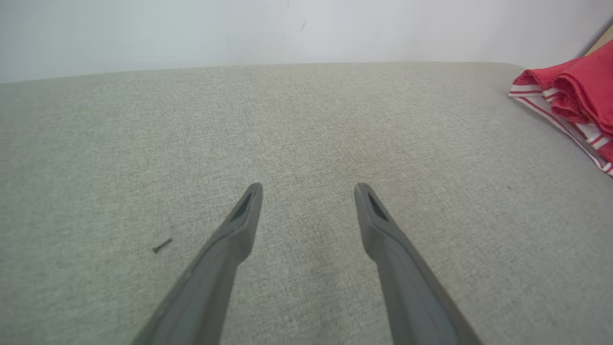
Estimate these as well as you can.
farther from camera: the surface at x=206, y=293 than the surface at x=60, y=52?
nope
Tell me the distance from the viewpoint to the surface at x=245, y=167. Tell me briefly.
The surface at x=245, y=167 sits 15.9 cm from the camera.
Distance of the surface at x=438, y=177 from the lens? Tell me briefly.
From the viewpoint of this photo, the surface at x=438, y=177 is 18.1 cm away.
